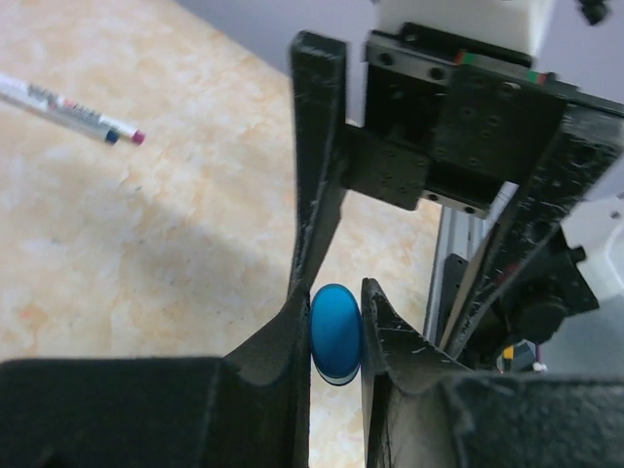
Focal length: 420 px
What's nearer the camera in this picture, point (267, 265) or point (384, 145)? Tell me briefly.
Point (384, 145) is closest.

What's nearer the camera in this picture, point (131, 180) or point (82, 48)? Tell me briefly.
Point (131, 180) is closest.

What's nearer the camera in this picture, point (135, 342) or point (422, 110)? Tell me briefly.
Point (422, 110) is closest.

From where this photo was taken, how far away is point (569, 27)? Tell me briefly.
Depth: 49.5 centimeters.

